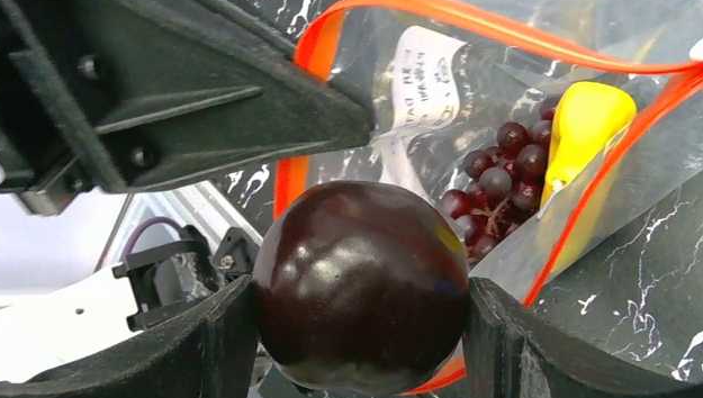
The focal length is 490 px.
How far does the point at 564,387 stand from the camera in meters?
0.068

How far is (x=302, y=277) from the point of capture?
0.379 feet

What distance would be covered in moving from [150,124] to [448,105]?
0.100 meters

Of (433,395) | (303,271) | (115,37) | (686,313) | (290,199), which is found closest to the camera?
(303,271)

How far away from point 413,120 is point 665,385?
0.122m

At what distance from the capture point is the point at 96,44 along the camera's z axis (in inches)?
5.61

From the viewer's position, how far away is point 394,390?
12.0cm

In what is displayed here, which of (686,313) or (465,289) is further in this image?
(686,313)

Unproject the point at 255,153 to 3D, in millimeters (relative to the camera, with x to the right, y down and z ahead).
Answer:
(-30, -14, 160)

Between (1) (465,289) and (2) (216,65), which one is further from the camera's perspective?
(2) (216,65)

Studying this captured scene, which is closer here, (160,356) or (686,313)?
(160,356)

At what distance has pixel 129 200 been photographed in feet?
2.301

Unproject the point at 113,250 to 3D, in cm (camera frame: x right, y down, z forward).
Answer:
(-33.6, 7.4, 71.2)

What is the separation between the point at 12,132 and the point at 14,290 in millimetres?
643

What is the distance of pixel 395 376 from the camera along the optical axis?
11.6cm

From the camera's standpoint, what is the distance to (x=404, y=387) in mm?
120

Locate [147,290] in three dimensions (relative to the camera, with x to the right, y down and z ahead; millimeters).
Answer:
(-155, 71, 380)

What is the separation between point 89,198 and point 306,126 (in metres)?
0.623

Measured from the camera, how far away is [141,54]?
0.472 feet

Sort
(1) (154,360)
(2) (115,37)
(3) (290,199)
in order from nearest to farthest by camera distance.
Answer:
1. (1) (154,360)
2. (2) (115,37)
3. (3) (290,199)

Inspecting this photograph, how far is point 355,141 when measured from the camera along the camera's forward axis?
155 millimetres

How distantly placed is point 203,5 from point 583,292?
29.6 cm
